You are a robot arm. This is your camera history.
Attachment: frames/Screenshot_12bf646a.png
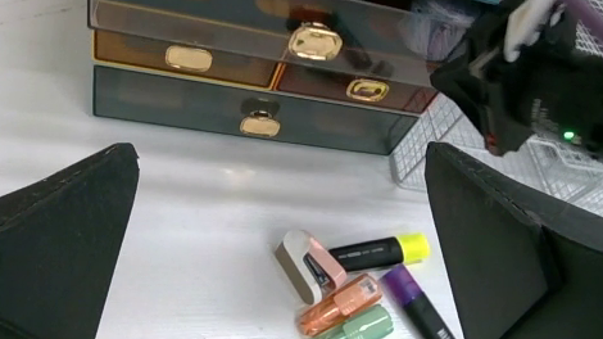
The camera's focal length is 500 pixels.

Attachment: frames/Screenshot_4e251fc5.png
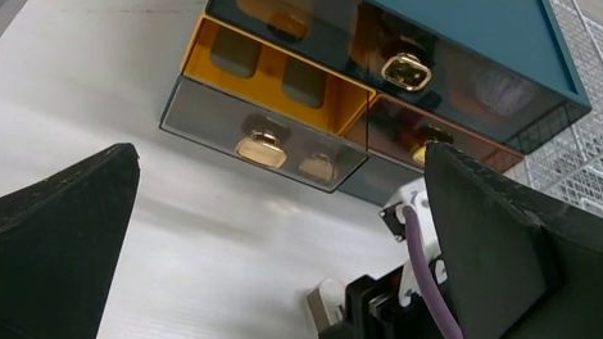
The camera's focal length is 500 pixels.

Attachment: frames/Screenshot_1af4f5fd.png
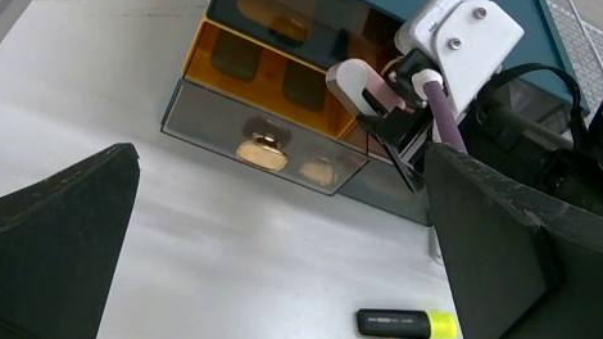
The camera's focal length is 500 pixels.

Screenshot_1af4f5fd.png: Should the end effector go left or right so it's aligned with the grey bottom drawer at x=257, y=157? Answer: Left.
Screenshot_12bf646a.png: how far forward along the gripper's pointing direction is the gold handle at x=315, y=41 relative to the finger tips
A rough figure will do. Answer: Around 215 millimeters.
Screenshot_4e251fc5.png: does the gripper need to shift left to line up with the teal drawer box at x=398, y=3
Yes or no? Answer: No.
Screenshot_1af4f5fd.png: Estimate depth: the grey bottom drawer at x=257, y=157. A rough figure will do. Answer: Around 388 millimeters.
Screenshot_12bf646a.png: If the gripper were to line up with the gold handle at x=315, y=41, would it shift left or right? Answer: Right.
